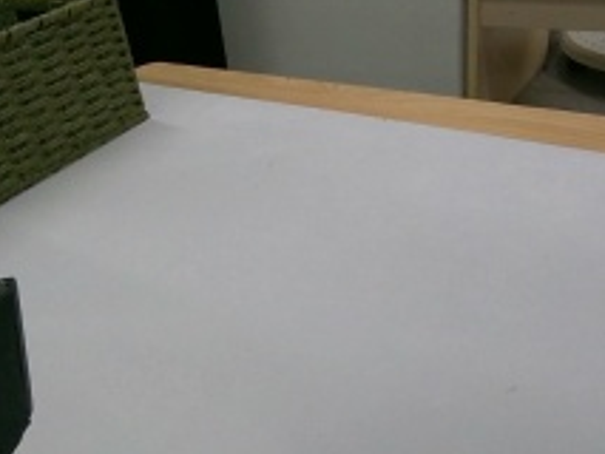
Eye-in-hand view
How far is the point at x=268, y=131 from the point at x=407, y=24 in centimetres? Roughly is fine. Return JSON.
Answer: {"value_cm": 116}
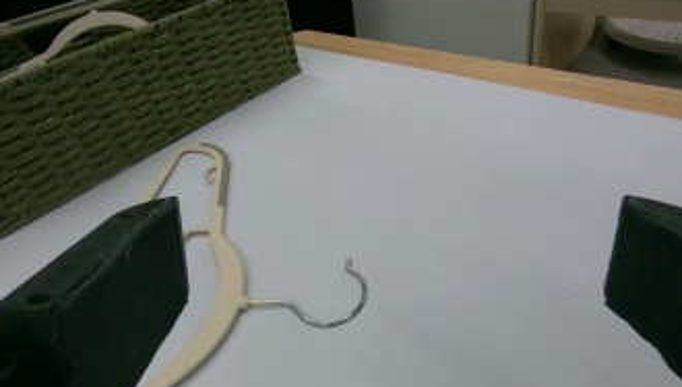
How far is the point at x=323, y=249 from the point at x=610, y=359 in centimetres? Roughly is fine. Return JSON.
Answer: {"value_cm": 19}
